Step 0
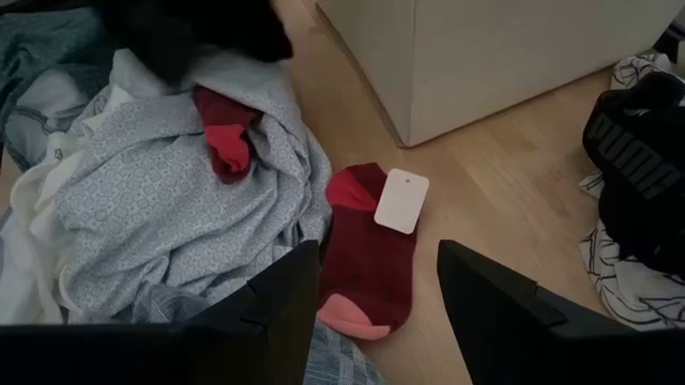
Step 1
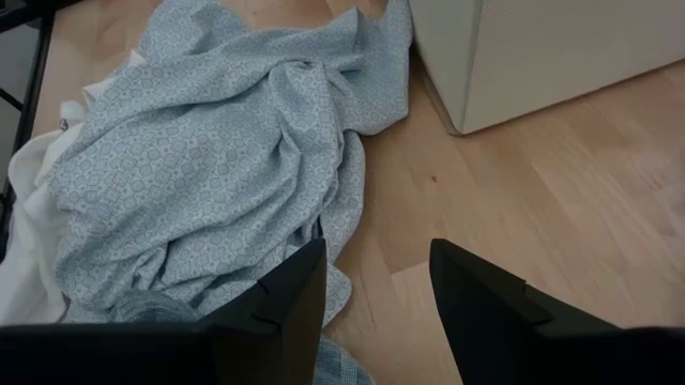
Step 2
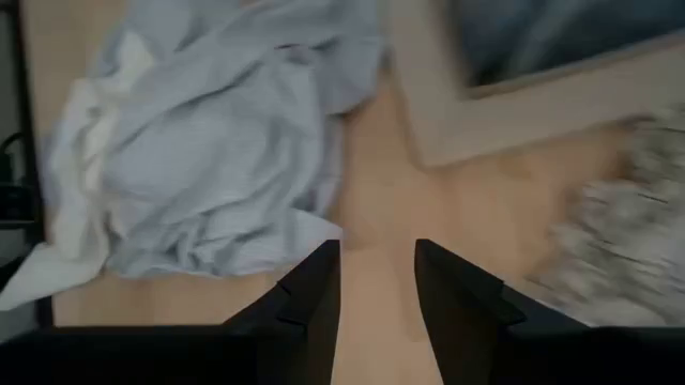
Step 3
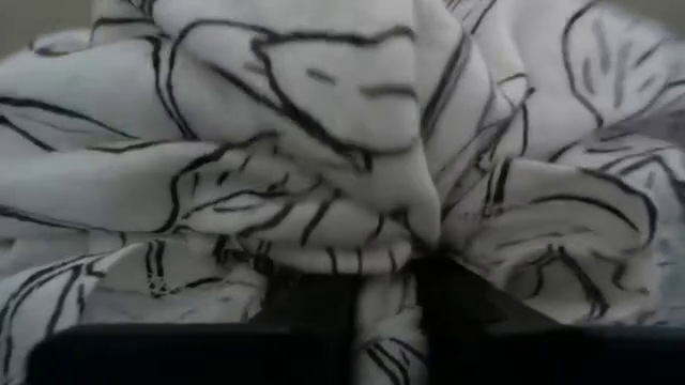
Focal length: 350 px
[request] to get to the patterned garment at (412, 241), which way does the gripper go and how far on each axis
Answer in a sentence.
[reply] The TCP reaches the patterned garment at (412, 241) after a tool-frame translation of 0.3 inches right, 0.5 inches up and 0.6 inches back.
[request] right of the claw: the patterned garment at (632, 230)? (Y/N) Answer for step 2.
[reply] Y
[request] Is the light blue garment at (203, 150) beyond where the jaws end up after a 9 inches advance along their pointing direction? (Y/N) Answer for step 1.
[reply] N
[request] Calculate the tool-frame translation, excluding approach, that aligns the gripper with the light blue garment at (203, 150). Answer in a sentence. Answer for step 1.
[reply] To line the gripper up with the light blue garment at (203, 150), it should move 4.1 inches left and 0.0 inches up.
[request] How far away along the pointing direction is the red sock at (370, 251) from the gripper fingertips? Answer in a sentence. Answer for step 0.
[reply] The approach depth from the fingertips to the red sock at (370, 251) is about 5.8 inches.
